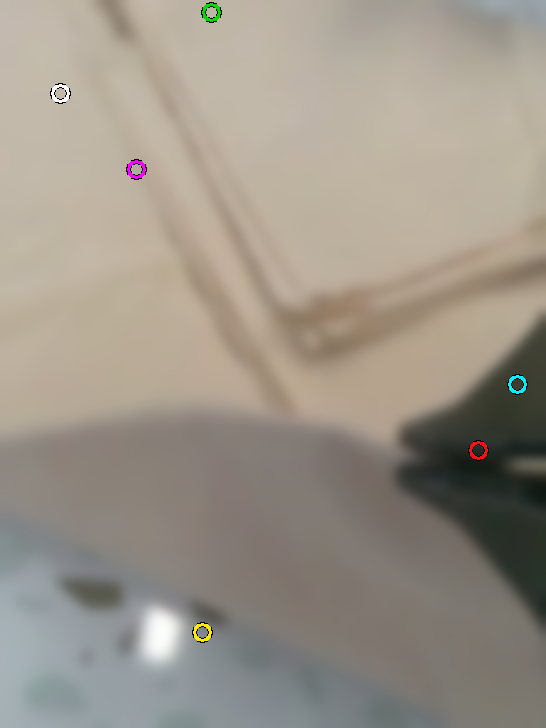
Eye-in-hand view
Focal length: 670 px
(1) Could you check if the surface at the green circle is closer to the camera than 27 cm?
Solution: no
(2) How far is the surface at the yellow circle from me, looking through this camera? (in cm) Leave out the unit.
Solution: 24.7
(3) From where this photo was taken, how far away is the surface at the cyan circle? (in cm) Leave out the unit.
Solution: 8.1
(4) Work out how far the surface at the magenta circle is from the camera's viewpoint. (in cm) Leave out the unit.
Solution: 36.8
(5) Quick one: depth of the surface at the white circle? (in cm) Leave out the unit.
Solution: 38.8
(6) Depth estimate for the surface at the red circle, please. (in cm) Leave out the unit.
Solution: 9.6
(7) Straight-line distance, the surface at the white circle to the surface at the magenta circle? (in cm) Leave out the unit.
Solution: 6.9
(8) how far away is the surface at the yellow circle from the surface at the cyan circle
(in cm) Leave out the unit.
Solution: 20.2
